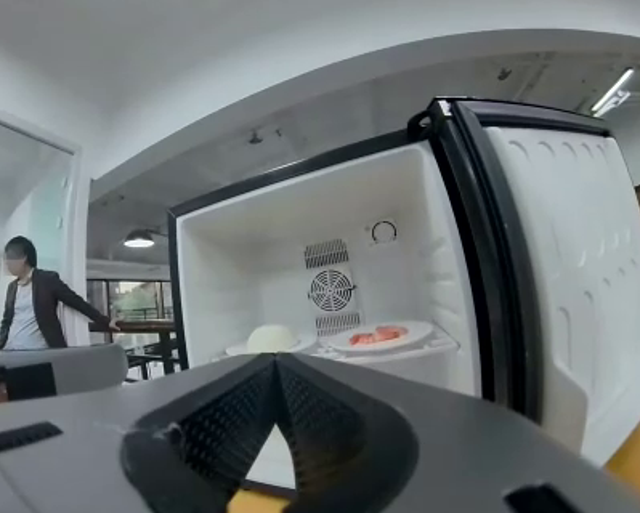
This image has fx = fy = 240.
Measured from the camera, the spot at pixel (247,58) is 1161 mm away.
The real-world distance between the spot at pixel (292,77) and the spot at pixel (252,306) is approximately 1175 mm.
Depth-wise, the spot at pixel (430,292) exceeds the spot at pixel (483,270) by 166 mm.
